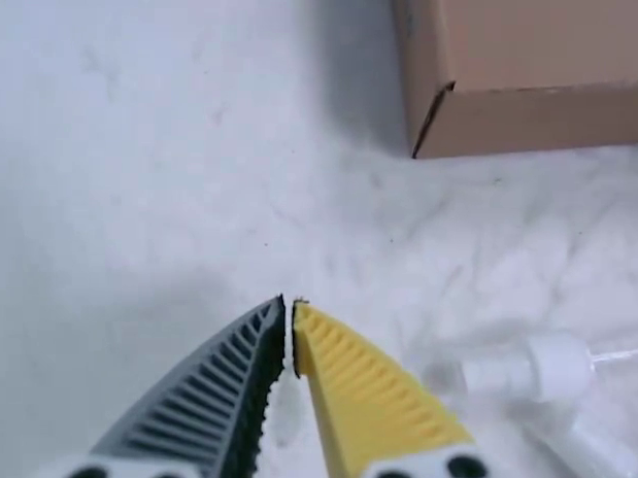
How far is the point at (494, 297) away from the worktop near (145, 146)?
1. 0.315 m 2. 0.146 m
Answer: 2
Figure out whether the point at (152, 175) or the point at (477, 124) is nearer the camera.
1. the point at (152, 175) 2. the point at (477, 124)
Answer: 2
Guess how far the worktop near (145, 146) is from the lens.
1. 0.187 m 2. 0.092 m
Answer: 1
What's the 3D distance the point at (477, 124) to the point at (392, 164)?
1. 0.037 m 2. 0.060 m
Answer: 1
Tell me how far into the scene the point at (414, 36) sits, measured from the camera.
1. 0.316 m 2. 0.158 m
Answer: 2
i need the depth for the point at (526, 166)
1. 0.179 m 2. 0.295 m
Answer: 1
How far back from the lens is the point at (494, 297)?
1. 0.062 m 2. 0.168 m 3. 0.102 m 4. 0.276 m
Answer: 2
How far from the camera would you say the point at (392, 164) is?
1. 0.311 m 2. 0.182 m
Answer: 2
